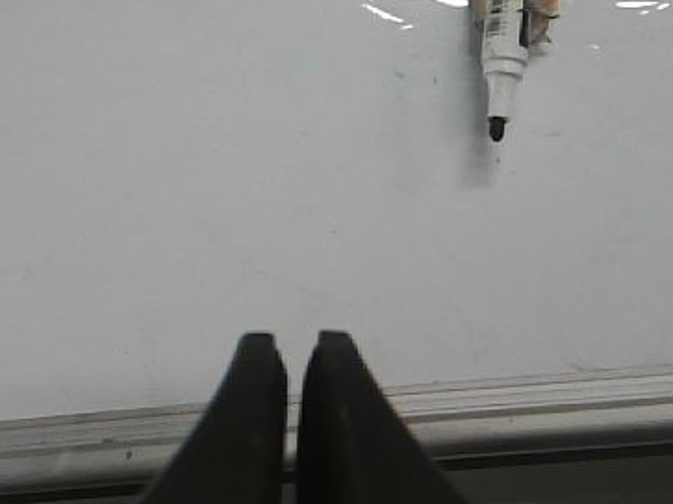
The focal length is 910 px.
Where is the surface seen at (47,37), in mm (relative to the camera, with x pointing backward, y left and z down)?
(-319, 104, -77)

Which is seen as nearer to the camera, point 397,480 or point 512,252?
point 397,480

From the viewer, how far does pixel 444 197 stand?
30.3 centimetres

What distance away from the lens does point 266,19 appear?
0.318 m

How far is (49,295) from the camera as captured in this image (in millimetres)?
302

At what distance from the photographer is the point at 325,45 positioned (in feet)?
1.033

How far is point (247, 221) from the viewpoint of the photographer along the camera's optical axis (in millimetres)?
305

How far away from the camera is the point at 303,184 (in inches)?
12.06

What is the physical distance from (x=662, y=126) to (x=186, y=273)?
16.4cm

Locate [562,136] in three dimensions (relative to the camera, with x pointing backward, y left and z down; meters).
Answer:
(-0.306, -0.075, -0.039)

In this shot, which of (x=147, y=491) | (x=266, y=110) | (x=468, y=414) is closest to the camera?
(x=147, y=491)

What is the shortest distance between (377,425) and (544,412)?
0.209 m

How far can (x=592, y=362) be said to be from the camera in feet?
0.963

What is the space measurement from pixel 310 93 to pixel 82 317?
0.107 metres

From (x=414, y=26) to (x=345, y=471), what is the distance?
25.2cm

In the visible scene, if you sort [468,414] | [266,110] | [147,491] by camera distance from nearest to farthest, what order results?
[147,491], [468,414], [266,110]

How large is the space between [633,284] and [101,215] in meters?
0.174

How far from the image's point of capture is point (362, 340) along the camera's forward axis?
29.7cm

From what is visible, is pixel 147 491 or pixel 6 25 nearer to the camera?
pixel 147 491

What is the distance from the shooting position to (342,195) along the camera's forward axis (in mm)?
305

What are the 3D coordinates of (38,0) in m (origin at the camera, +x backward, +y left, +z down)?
(-0.321, 0.109, -0.091)

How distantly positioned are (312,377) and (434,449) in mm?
193
